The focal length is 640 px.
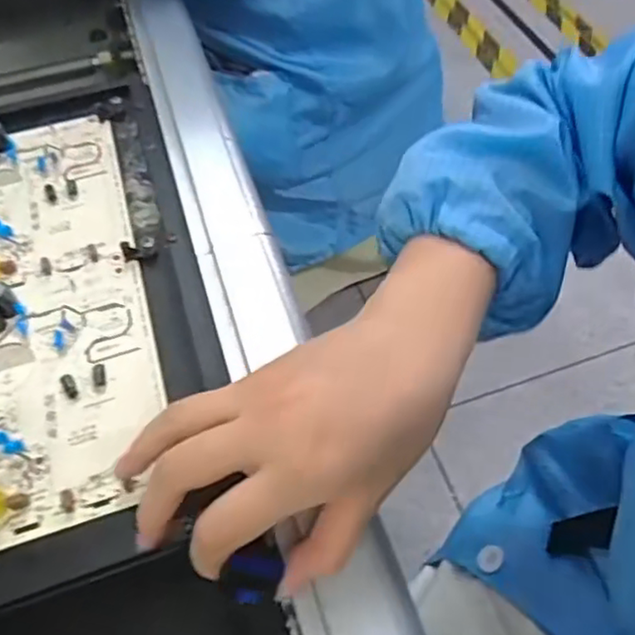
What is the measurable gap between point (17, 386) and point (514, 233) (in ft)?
0.87

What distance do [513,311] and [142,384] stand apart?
0.19 m

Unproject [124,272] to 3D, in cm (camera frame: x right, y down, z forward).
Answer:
(-11.5, -2.9, 37.8)

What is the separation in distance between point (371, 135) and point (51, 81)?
38.4 centimetres

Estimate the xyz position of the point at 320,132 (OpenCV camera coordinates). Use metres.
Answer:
(0.004, -0.220, 0.729)

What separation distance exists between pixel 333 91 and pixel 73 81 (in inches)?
10.73

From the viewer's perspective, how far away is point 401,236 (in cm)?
32.3

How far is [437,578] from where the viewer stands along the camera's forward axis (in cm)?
48.7

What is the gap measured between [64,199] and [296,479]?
0.27 meters

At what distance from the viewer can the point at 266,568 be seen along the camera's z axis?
26.9 centimetres

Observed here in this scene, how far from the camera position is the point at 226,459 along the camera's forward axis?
0.830 ft

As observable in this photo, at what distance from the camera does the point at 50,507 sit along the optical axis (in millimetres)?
307

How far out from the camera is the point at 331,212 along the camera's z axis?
0.91 metres

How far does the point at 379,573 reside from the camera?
0.28 meters

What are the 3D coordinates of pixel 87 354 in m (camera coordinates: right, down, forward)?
(-0.125, 0.018, 0.349)

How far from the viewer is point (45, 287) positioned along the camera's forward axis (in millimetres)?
371

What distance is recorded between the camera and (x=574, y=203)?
12.62 inches

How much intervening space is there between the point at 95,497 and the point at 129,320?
97 mm
